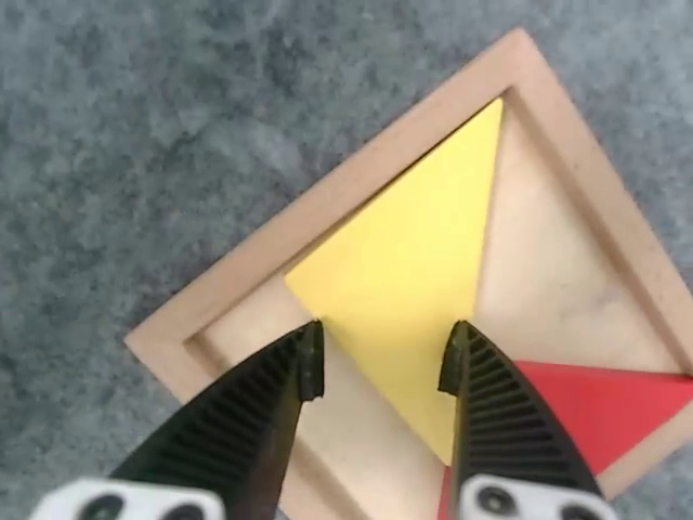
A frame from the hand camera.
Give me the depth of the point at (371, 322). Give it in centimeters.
13.0
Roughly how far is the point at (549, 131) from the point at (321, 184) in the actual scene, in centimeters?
6.0
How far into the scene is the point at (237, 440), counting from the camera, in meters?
0.088
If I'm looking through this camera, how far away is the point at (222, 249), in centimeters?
12.4
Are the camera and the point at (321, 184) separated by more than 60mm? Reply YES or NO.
YES
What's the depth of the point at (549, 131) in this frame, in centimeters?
12.5
